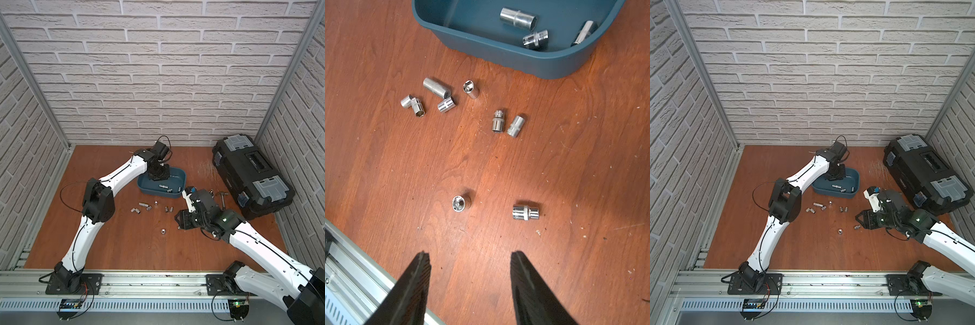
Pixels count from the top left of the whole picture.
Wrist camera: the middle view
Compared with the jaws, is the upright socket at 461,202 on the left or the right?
Left
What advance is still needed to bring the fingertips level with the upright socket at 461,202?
13 centimeters
